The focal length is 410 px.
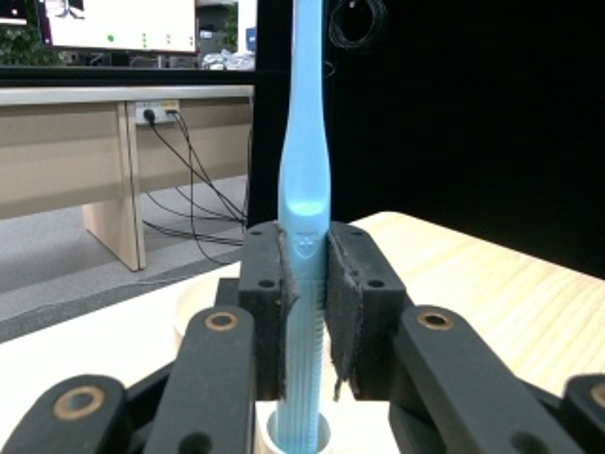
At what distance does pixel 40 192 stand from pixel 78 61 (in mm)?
661

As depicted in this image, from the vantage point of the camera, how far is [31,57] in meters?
3.173

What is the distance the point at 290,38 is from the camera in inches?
47.05

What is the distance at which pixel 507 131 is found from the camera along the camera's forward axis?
1022mm

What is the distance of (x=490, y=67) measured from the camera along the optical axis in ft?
3.329

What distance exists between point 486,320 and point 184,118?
1.330m

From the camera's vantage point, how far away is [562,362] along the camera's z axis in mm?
327

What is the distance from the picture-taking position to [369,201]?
1.337 metres

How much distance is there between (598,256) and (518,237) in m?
0.162

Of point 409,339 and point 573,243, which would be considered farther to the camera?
point 573,243

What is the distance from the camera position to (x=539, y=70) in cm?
95.1

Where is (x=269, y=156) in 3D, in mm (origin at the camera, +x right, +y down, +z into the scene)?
(-114, -239, 1381)

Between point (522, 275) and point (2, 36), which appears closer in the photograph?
point (522, 275)

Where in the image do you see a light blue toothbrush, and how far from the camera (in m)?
[305,199], 0.098 m

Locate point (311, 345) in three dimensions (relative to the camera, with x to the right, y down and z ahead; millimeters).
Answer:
(2, 31, 107)

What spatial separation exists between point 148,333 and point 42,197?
3.957ft

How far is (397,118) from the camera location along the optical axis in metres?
1.202

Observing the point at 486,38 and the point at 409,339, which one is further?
the point at 486,38
